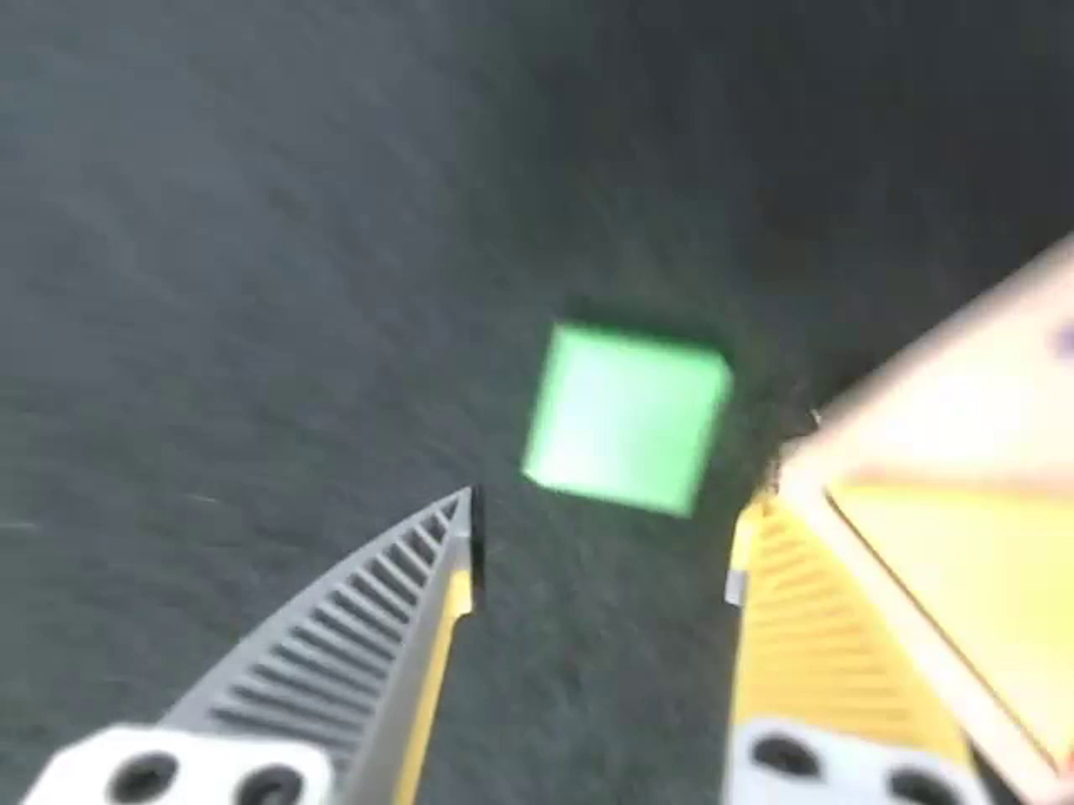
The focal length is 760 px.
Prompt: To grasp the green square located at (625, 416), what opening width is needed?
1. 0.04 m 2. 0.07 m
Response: 1. 0.04 m

